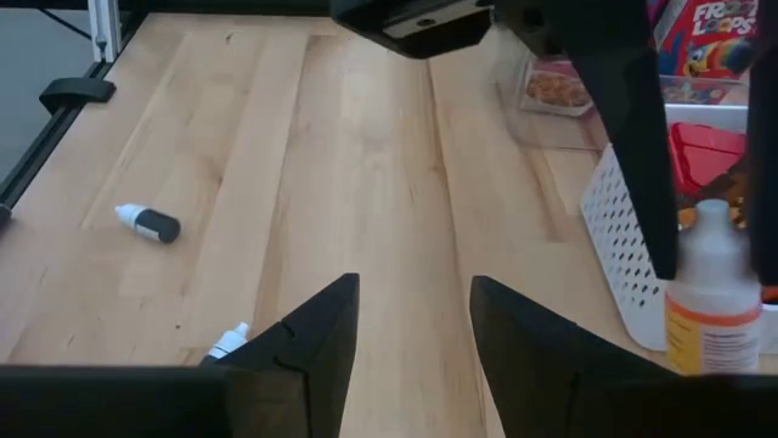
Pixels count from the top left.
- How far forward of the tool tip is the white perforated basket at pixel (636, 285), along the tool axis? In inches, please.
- Estimated 4.6 inches.
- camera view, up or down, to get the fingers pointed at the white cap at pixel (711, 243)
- Move the hand up.
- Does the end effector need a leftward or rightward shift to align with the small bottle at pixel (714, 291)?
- right
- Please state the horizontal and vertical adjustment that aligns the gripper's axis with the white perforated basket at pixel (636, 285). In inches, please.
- Go 5.7 inches to the right and 2.6 inches down.
